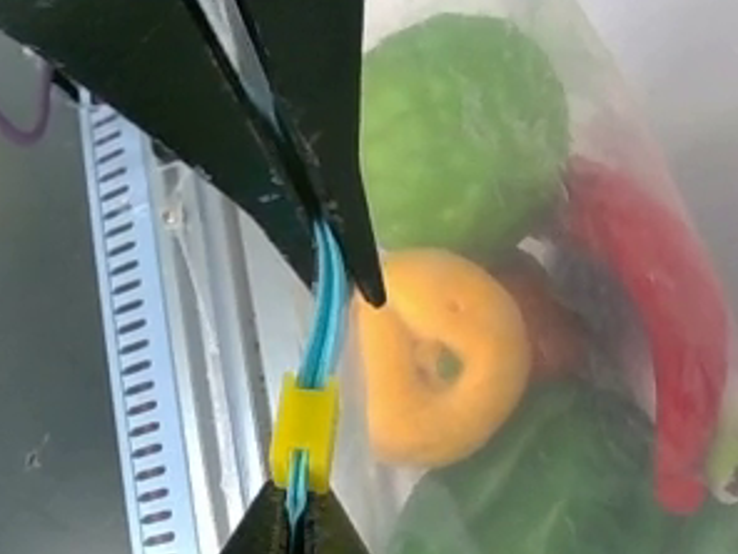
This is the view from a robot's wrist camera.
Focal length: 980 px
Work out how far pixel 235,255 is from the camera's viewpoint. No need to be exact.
Somewhere near 48 cm.
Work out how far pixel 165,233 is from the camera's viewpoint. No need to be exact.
Somewhere near 50 cm.
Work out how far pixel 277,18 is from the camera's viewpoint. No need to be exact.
Somewhere near 13 cm.
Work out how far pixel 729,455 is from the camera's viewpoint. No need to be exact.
Somewhere near 34 cm.
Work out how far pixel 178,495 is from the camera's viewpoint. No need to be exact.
Somewhere near 46 cm.
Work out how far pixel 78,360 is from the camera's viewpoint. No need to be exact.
Somewhere near 51 cm.
